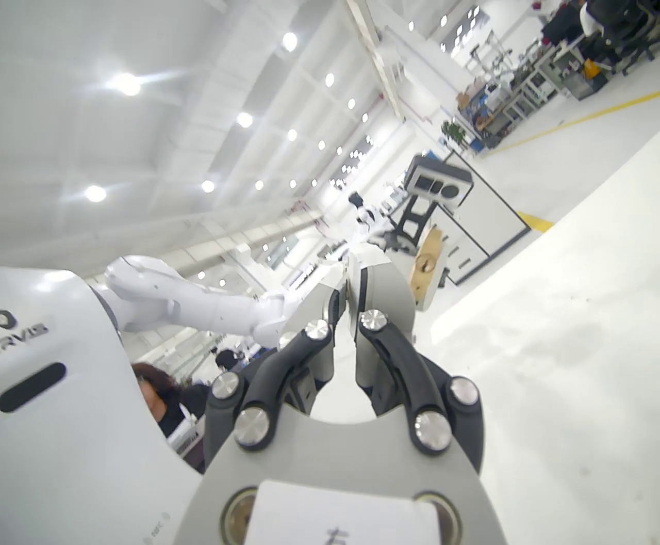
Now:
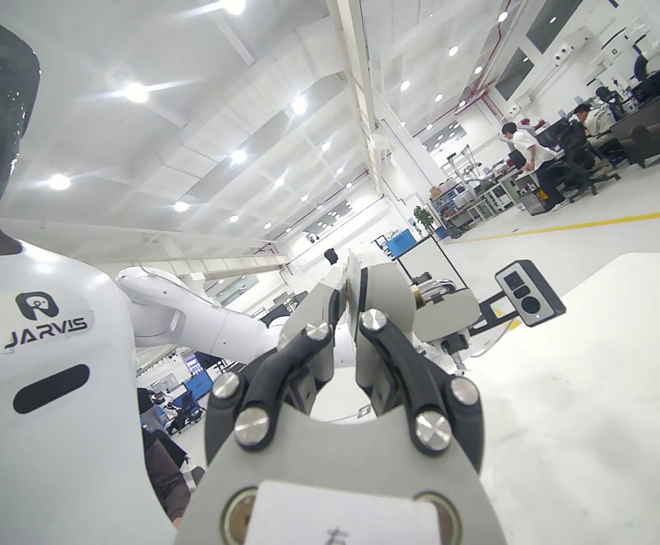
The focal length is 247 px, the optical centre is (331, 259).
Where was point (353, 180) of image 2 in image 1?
[369, 110]
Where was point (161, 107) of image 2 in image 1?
[156, 92]
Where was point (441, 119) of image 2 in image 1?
[456, 7]
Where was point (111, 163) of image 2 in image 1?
[131, 163]
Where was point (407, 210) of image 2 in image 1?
[435, 129]
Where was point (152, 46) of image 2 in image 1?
[124, 33]
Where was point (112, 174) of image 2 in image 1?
[136, 173]
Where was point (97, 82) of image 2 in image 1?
[88, 89]
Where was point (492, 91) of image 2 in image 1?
out of view
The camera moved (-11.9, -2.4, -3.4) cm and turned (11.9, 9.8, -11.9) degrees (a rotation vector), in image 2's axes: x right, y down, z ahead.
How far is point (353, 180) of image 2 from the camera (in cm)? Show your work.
In image 1: (369, 110)
Lens distortion: small
With the camera's turn undone = (369, 110) rotated by (-11.9, -9.8, 11.9) degrees = (347, 180)
Shift in x = 347 - 353 = -6 px, too small to triangulate
Depth by eye ~ 598.8 cm
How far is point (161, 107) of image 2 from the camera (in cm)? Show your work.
In image 1: (156, 92)
Lens distortion: too large to triangulate
Depth by eye ~ 257.5 cm
